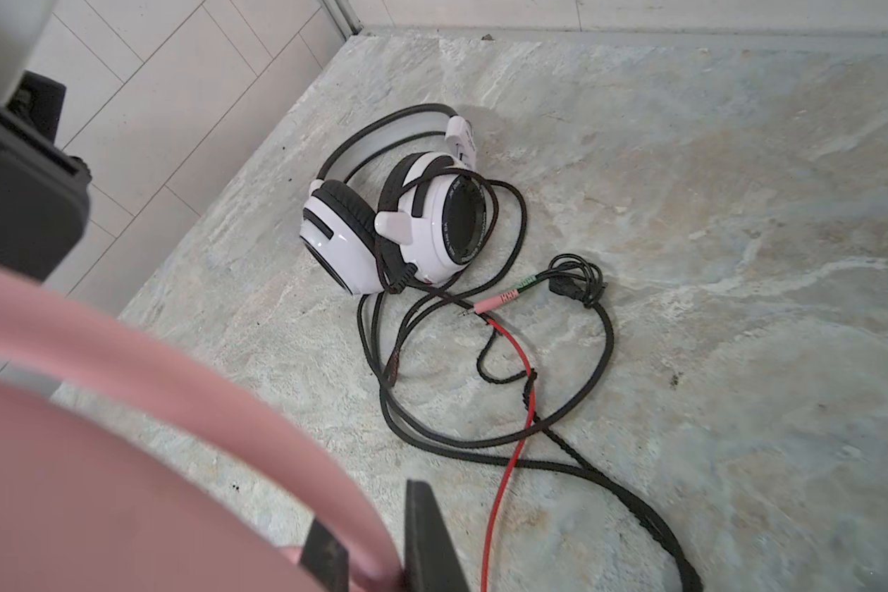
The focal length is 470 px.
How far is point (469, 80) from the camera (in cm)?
54.8
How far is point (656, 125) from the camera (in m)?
0.394
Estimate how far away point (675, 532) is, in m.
0.253
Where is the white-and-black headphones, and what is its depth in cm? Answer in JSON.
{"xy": [423, 236], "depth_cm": 35.0}
